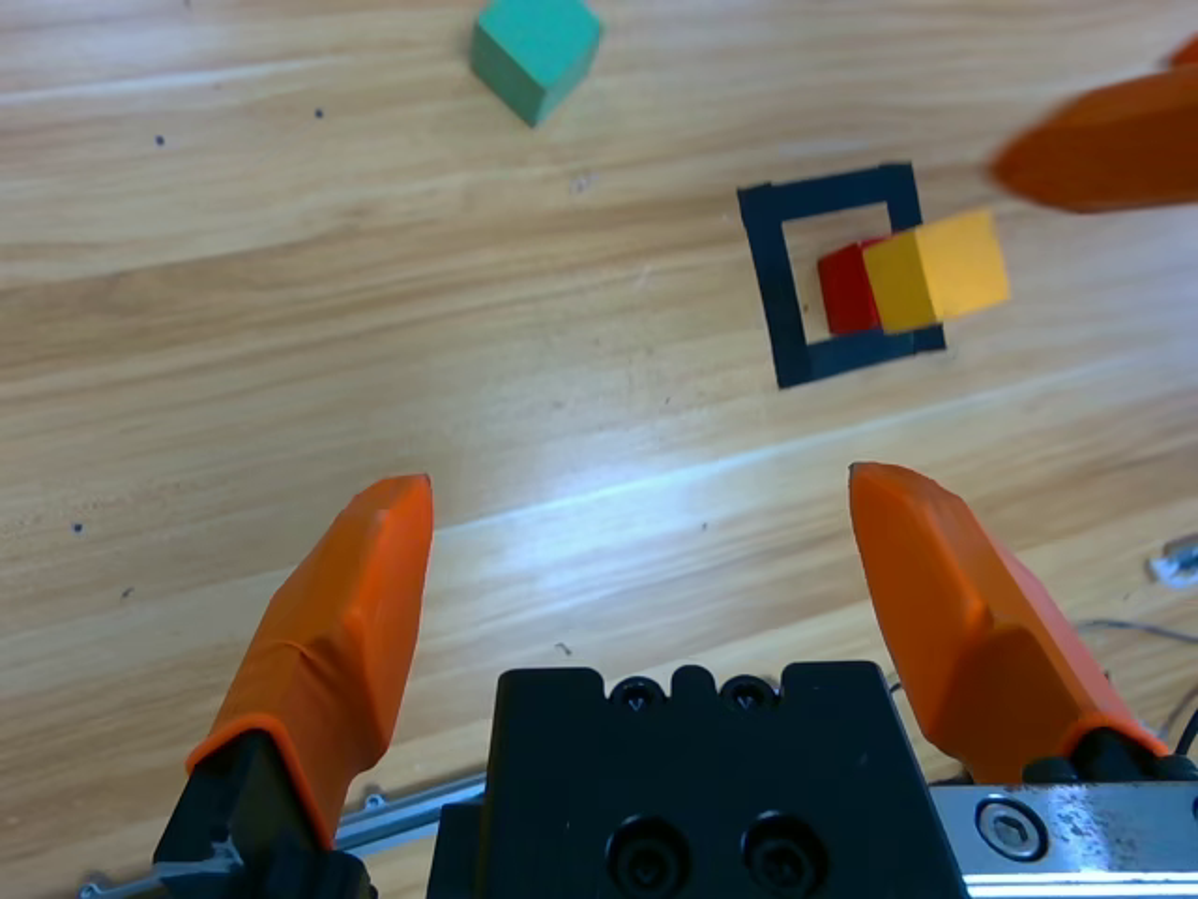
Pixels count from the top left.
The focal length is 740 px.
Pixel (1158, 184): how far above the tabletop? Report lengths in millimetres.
It's 205 millimetres up.
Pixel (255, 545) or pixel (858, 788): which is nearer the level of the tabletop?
It's pixel (255, 545).
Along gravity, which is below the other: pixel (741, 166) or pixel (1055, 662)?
Pixel (741, 166) is lower.
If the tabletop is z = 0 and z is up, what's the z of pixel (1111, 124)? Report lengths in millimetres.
Its height is 198 millimetres.
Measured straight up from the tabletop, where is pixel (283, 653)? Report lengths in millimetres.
It's 248 millimetres up.
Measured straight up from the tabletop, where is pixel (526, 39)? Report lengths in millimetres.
Its height is 41 millimetres.
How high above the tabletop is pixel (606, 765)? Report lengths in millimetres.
It's 280 millimetres up.
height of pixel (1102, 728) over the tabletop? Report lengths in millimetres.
Its height is 280 millimetres.
